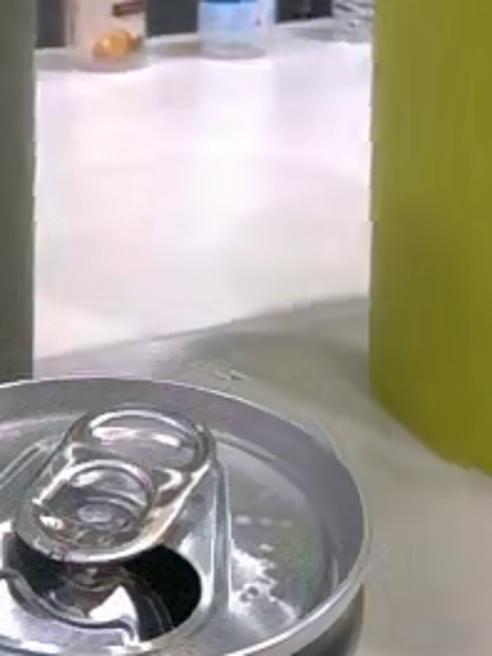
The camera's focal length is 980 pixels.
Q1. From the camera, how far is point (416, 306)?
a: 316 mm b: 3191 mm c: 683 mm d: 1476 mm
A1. a

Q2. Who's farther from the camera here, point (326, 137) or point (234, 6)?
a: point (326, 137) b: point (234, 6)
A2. b

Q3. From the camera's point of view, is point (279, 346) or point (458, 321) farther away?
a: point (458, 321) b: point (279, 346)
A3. b

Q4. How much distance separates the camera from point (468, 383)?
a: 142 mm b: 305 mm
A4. b

